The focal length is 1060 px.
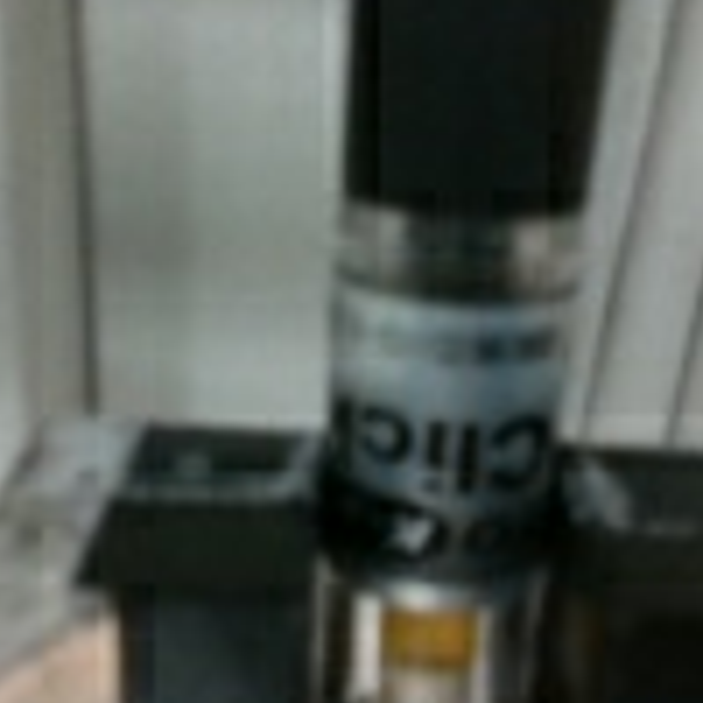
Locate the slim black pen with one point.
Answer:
[460,263]

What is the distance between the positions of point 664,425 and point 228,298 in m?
0.051

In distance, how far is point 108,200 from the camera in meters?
0.122

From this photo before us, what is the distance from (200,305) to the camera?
0.410 ft

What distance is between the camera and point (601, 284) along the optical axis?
0.099m

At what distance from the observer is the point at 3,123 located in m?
0.101

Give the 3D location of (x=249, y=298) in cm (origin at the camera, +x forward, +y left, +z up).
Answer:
(12.3, 1.2, 0.6)

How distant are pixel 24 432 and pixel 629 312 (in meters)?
0.064

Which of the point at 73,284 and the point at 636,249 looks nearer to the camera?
the point at 636,249

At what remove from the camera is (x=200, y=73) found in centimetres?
11.4

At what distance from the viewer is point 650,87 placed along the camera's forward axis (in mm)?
93

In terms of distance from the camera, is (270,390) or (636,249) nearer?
(636,249)

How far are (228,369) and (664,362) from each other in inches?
2.01

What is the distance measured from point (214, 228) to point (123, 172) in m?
0.012

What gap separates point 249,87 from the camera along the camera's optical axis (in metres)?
0.113

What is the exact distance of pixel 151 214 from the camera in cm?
12.1

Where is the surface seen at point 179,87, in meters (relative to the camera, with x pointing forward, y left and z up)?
(0.115, 0.018, 0.028)
